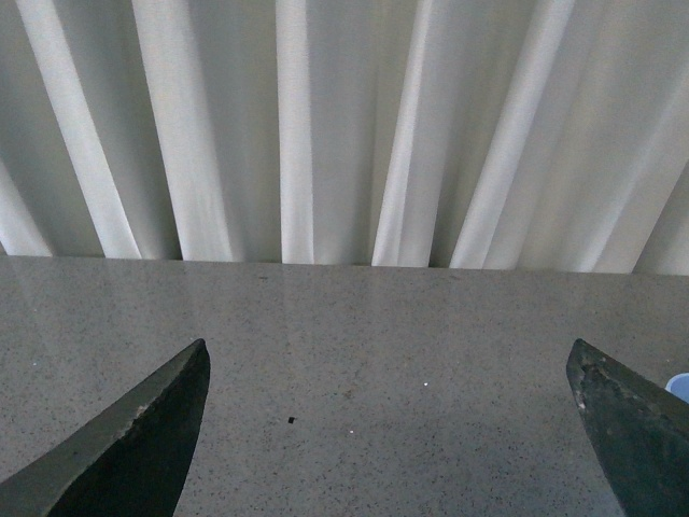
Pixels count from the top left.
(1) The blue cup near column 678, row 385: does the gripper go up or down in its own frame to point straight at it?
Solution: down
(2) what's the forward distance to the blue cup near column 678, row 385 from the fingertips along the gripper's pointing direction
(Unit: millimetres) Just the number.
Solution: 170
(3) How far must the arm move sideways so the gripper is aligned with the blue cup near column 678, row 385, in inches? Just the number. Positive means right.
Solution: 10.2
